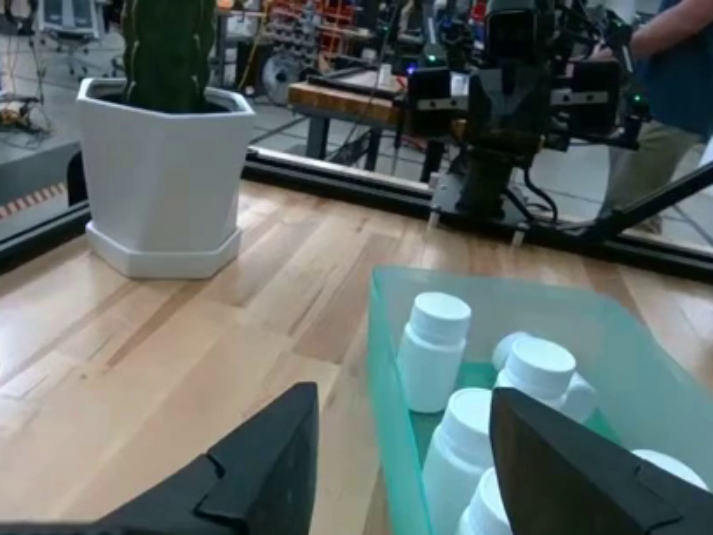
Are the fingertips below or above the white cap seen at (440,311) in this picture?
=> below
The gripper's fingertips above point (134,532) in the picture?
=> yes
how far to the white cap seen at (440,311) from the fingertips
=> 24.1 cm
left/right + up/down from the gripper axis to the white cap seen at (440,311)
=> 3.7 cm right / 5.9 cm down
